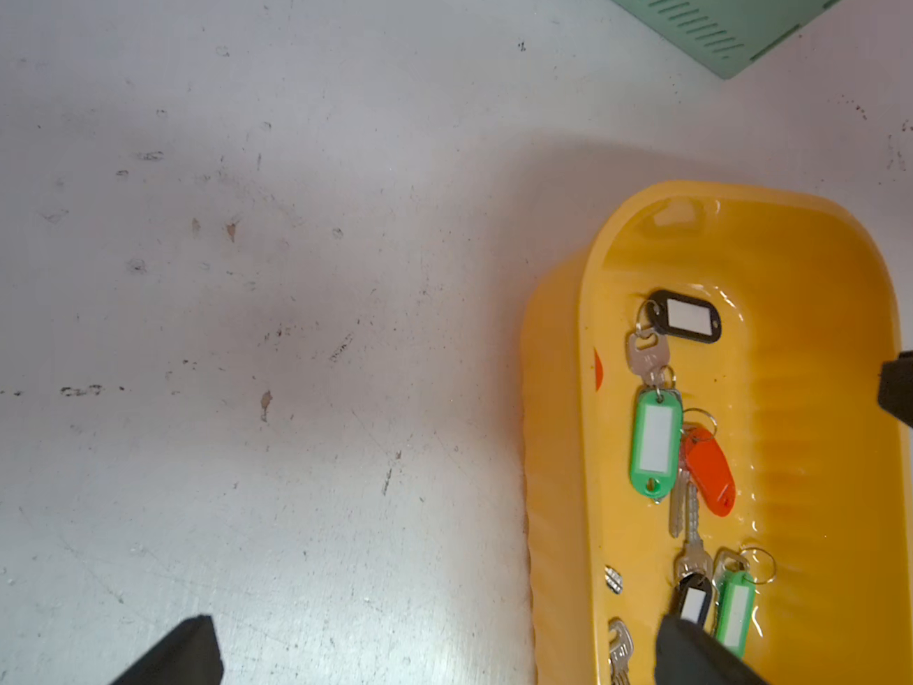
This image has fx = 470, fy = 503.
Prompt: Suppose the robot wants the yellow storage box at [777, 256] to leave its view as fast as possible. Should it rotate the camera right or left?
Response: left

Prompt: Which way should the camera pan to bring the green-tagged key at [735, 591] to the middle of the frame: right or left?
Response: right

